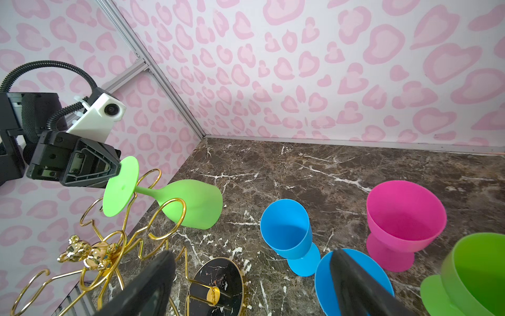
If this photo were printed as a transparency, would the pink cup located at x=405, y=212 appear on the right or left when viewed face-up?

right

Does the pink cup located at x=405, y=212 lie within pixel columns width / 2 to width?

yes

